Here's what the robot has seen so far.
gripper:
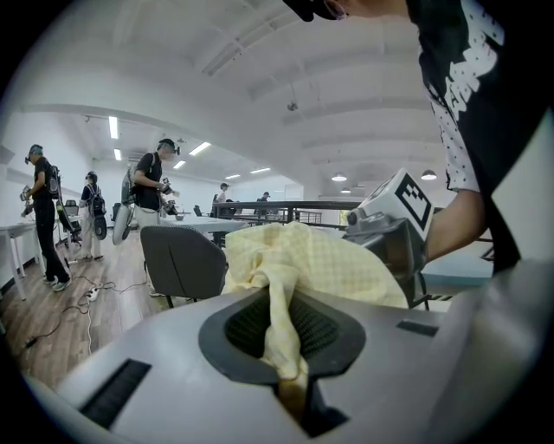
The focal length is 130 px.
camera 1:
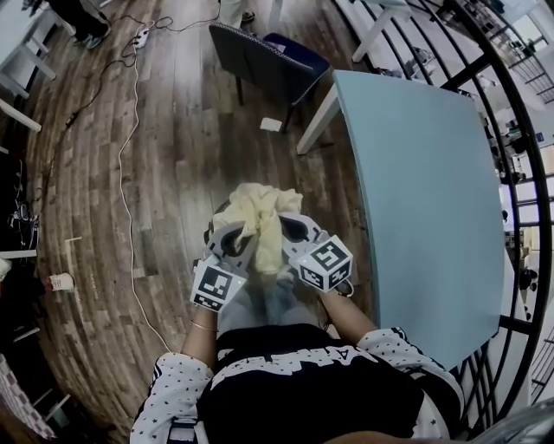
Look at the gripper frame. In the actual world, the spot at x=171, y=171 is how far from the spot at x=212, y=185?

around 207 cm

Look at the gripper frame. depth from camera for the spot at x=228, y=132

around 242 cm

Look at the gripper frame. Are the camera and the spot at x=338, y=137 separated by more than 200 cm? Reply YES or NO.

YES

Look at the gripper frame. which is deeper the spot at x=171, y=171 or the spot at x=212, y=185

the spot at x=212, y=185

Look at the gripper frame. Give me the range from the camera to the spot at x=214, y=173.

around 580 cm

